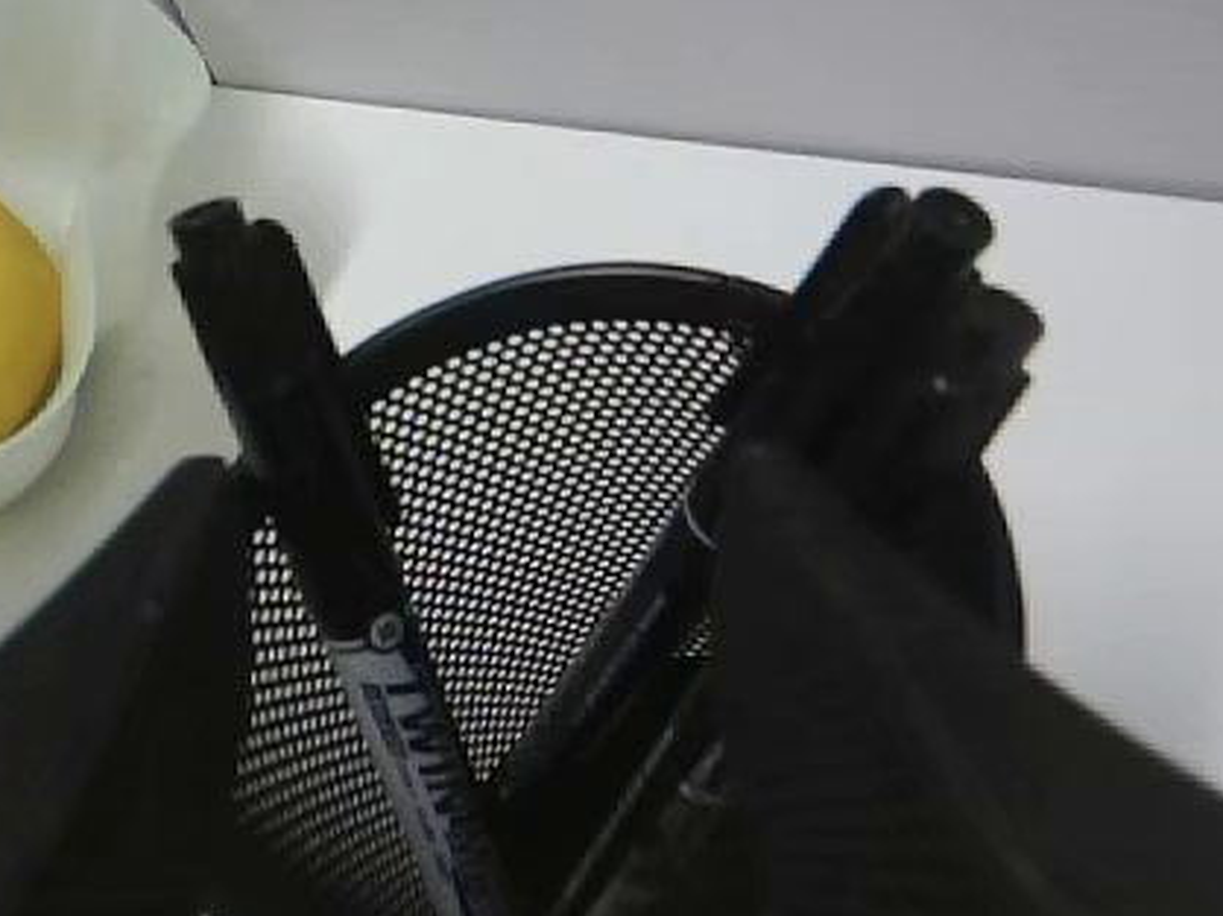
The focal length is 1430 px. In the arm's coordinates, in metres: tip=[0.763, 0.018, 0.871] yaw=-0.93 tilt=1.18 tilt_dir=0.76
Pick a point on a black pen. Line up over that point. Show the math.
Black pen: at (323, 498)
Spot straight below the gripper: (582, 744)
Offset right in the picture ≈ -0.011 m
Offset up in the picture ≈ 0.002 m
Picture right, in the arm's axes = (cos(yaw), sin(yaw)) = (cos(-0.93), sin(-0.93)) = (0.598, -0.802)
Picture up, in the arm's axes = (-sin(yaw), cos(yaw)) = (0.802, 0.598)
Move = offset right × picture right + offset up × picture up = -0.011 × (0.598, -0.802) + 0.002 × (0.802, 0.598) = (-0.005, 0.010) m
New position = tip + move = (0.763, 0.018) + (-0.005, 0.010) = (0.758, 0.028) m
Length of the move = √((-0.005)² + 0.010²) = 0.011 m
Lined up to begin with (within 0.02 m)? 0.011 < 0.02, so yes
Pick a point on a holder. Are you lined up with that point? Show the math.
Holder: at (551, 411)
Spot straight below the gripper: (582, 744)
Offset right in the picture ≈ 0.001 m
Offset up in the picture ≈ 0.036 m
Picture right, in the arm's axes = (cos(yaw), sin(yaw)) = (cos(-0.93), sin(-0.93)) = (0.598, -0.802)
Picture up, in the arm's axes = (-sin(yaw), cos(yaw)) = (0.802, 0.598)
Move = offset right × picture right + offset up × picture up = 0.001 × (0.598, -0.802) + 0.036 × (0.802, 0.598) = (0.029, 0.021) m
New position = tip + move = (0.763, 0.018) + (0.029, 0.021) = (0.792, 0.039) m
Length of the move = √(0.029² + 0.021²) = 0.036 m
Lined up (within 0.02 m)? 0.036 ≥ 0.02, so no
